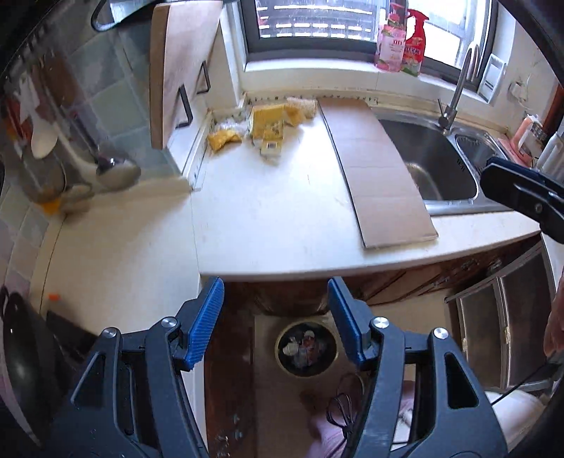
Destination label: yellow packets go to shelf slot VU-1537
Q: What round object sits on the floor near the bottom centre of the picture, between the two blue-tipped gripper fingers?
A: A round bin with rubbish inside
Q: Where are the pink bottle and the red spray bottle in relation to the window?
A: They are standing on the sill in front of the window.
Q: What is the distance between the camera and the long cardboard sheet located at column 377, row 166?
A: Approximately 46.3 centimetres
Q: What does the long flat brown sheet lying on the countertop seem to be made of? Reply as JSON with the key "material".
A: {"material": "cardboard"}
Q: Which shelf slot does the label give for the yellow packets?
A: VU-1537
